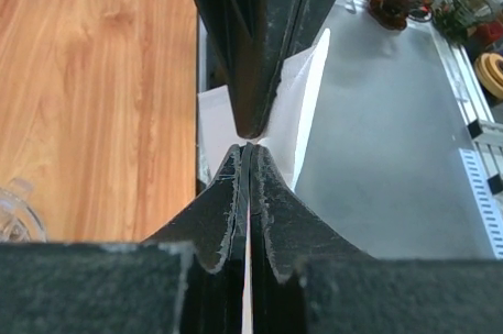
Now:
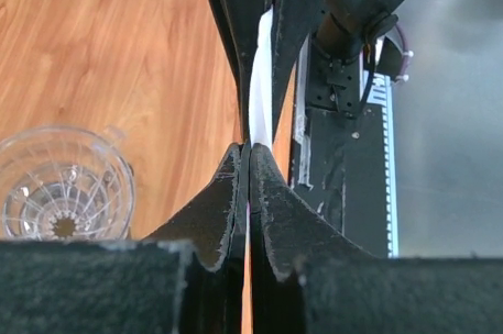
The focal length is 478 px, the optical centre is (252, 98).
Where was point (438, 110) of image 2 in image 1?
[329, 142]
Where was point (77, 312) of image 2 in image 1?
on the gripper
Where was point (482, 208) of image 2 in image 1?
[374, 230]
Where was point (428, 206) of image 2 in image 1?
hidden
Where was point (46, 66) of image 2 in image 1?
out of view
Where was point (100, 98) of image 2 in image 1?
out of view
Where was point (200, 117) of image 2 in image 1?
[102, 162]
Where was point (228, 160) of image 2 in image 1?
on the gripper
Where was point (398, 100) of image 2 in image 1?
hidden
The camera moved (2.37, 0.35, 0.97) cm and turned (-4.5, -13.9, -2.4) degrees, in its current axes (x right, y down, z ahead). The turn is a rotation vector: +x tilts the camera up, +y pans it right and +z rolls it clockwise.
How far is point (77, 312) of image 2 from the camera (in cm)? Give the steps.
Match in image 1: it moves with the camera, so can't triangulate
Depth by eye ≈ 3.0 cm
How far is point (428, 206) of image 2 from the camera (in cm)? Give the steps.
Match in image 1: hidden, so can't triangulate
Depth by eye ≈ 56.7 cm
